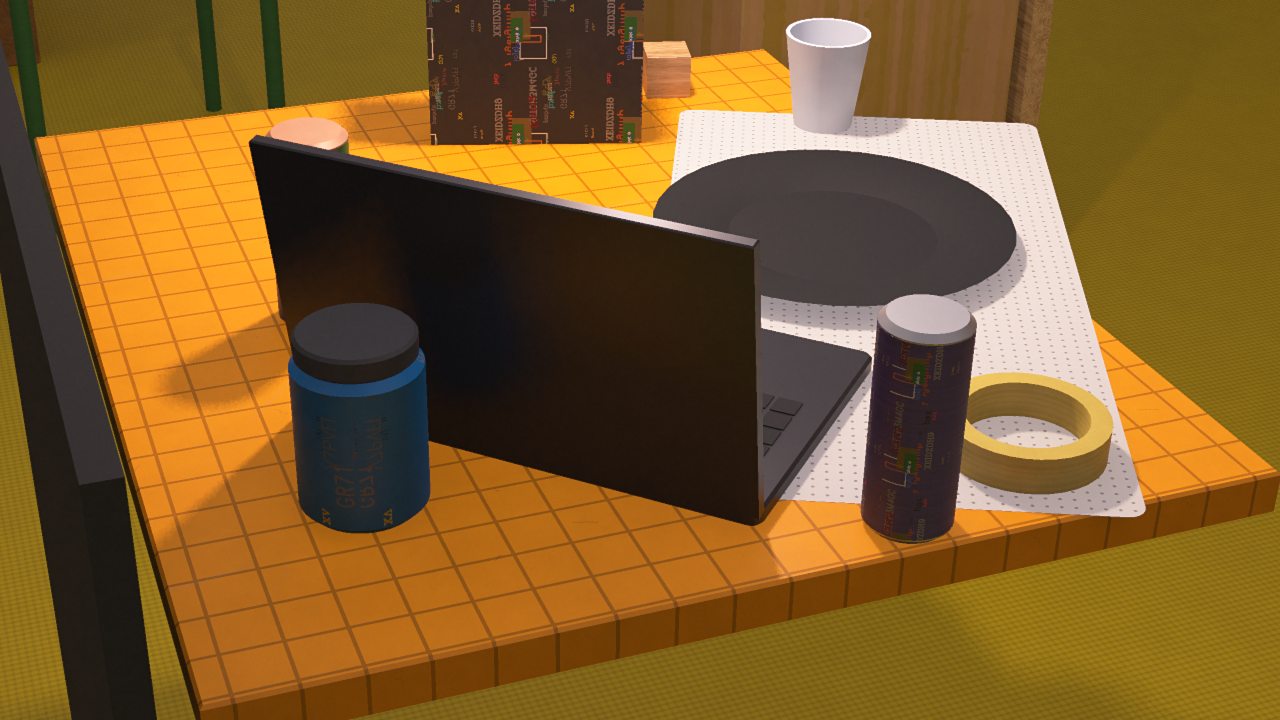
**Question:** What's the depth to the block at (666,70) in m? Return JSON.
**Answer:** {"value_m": 1.65}

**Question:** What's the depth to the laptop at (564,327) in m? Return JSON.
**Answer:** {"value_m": 1.07}

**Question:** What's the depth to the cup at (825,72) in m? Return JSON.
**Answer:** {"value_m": 1.57}

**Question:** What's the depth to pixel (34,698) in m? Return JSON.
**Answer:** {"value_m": 2.09}

